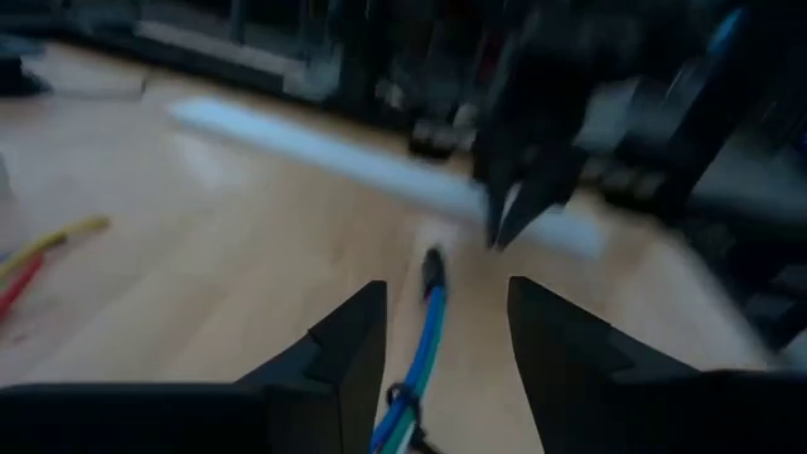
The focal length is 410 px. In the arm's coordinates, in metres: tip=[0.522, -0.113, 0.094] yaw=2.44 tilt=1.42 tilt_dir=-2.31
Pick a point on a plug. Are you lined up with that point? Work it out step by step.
Plug: at (433, 267)
Where the gripper would land if it went straight down: below the image
Gap right in the image ≈ 0.026 m
Gap up in the image ≈ 0.135 m
Image right, in the arm's axes = (cos(yaw), sin(yaw)) = (cos(2.44), sin(2.44)) = (-0.764, 0.645)
Image up, in the arm's axes = (-sin(yaw), cos(yaw)) = (-0.645, -0.764)
Move = gap right × image right + gap up × image up = 0.026 × (-0.764, 0.645) + 0.135 × (-0.645, -0.764) = (-0.107, -0.086) m
Target = tip + move = (0.522, -0.113) + (-0.107, -0.086) = (0.415, -0.199) m
Length of the move = √((-0.107)² + (-0.086)²) = 0.137 m
Lined up (within 0.02 m)? 0.137 ≥ 0.02, so no
